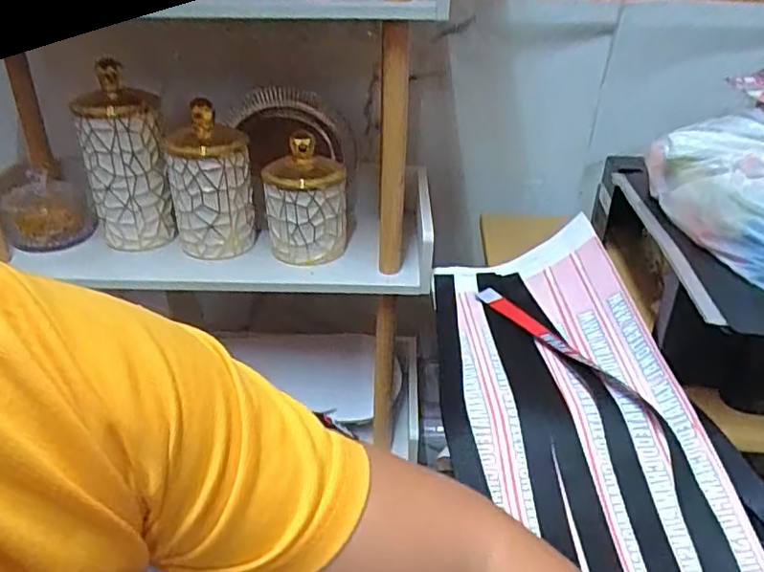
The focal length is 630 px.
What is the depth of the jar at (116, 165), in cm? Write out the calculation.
Opposite edges: (103, 57), (150, 249)
Actual size ≈ 27.0 cm
Size in the image = sqrt((150 - 103)^2 + (249 - 57)^2) = 198 px
Depth = focal length * actual size / size in the image = 630 * 27.0 / 198 = 85.9 cm
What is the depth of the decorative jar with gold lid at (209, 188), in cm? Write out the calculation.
Opposite edges: (197, 97), (225, 259)
Actual size ≈ 22.1 cm
Size in the image = sqrt((225 - 197)^2 + (259 - 97)^2) = 164 px
Depth = focal length * actual size / size in the image = 630 * 22.1 / 164 = 84.9 cm
